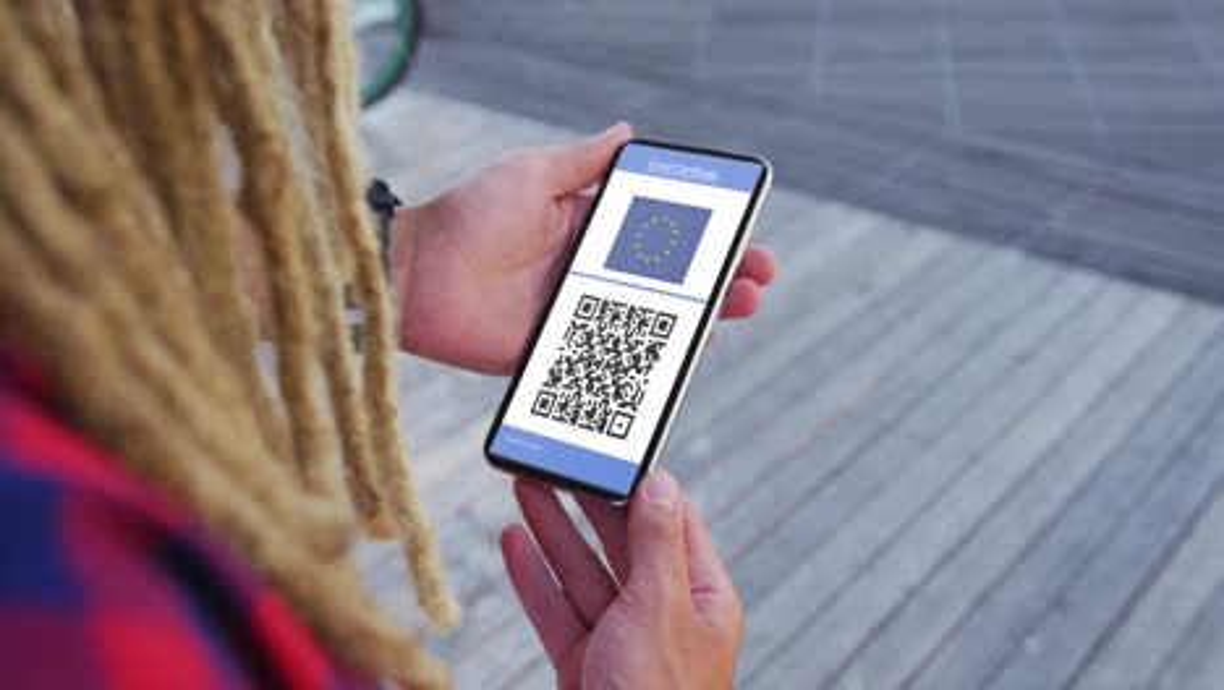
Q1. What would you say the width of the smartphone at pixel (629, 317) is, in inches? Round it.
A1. 2 inches

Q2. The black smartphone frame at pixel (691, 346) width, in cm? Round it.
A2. 6 centimetres

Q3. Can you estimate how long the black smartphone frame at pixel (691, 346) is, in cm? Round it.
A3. 14 centimetres

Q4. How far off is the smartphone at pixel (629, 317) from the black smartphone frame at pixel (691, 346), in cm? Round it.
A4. 3 centimetres

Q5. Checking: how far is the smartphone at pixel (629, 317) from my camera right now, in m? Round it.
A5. 0.75 metres

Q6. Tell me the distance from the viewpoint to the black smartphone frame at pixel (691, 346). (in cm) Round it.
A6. 74 centimetres

